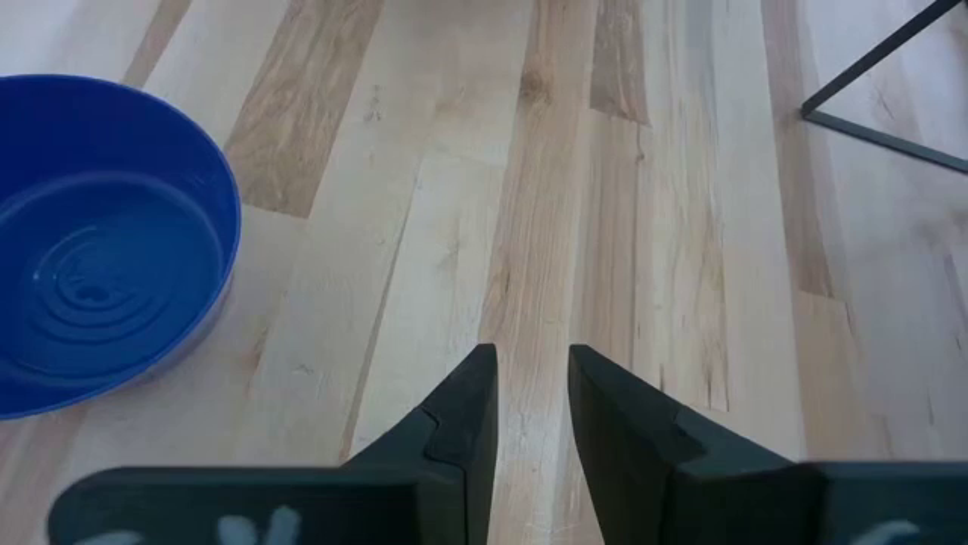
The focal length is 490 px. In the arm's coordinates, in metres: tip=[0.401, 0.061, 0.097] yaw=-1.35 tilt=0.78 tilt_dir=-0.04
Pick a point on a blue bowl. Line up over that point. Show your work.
Blue bowl: at (118, 194)
Where the gripper would land: (446, 412)
Error right in the picture ≈ -0.141 m
Error up in the picture ≈ 0.082 m
Picture right, in the arm's axes = (cos(yaw), sin(yaw)) = (cos(-1.35), sin(-1.35)) = (0.219, -0.976)
Picture up, in the arm's axes = (-sin(yaw), cos(yaw)) = (0.976, 0.219)
Move = error right * picture right + error up * picture up = -0.141 * (0.219, -0.976) + 0.082 * (0.976, 0.219) = (0.049, 0.156) m
New position = tip + move = (0.401, 0.061) + (0.049, 0.156) = (0.450, 0.217) m
Distance to move = sqrt(0.049^2 + 0.156^2) = 0.164 m
Lined up already (within 0.02 m)? 0.164 >= 0.02, so no
